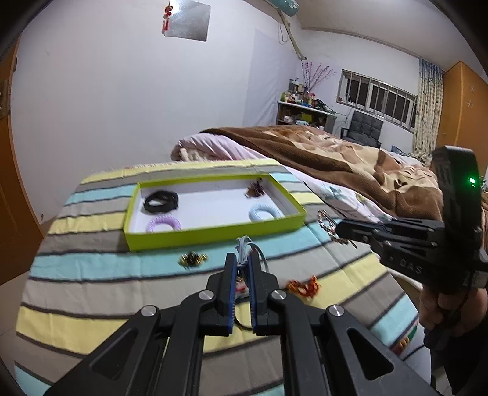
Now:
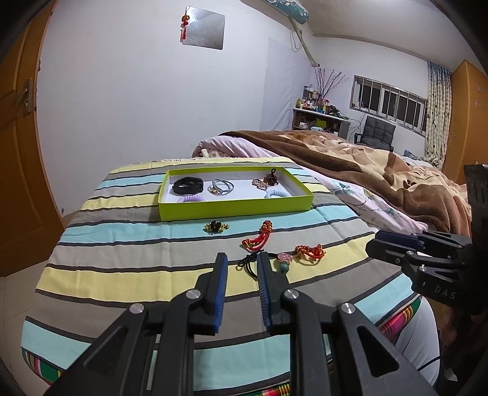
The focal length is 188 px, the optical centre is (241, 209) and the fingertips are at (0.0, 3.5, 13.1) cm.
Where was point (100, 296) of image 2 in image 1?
[75, 346]
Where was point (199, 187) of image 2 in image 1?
[172, 204]
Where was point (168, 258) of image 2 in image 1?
[140, 302]
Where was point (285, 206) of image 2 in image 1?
[274, 227]
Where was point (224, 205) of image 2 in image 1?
[202, 230]
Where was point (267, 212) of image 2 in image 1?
[253, 235]
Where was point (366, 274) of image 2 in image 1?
[363, 307]
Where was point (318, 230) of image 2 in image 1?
[311, 255]
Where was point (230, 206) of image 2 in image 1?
[209, 230]
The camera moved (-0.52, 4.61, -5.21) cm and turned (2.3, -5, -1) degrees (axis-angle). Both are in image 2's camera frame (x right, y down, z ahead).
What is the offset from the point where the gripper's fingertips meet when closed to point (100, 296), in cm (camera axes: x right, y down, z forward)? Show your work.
In image 1: (75, 346)
Lens distortion: too large to triangulate
Depth ≈ 15.8 cm
Right of the camera ≈ -16.7 cm
Down from the camera ≈ 10.3 cm
From the fingertips = (right, down, depth) − fingertips = (-16.7, 10.3, 15.8) − (0.0, 3.5, 13.1) = (-16.7, 6.8, 2.7) cm
Between the fingers? no
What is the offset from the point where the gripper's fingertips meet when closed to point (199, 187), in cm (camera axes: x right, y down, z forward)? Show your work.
In image 1: (172, 204)
Lens distortion: small
With the camera's turn undone = (172, 204) rotated by (-2.3, 5, 1) degrees = (190, 211)
Parallax in y = 211 − 187 = 24 px
Pixels from centre = 211 − 209 = 2 px
Depth = (focal length × move down − pixels from centre × move ahead) ÷ parallax = (188 × 4.61 − 2 × (-5.21)) ÷ 24 = (866.68 − (-10.42)) ÷ 24 = 877.1 ÷ 24 = 36.5 cm
Right of the camera ≈ -8.3 cm
Down from the camera ≈ -4.4 cm
From the fingertips = (right, down, depth) − fingertips = (-8.3, -4.4, 36.5) − (0.0, 3.5, 13.1) = (-8.3, -7.9, 23.4) cm
Between the fingers? no
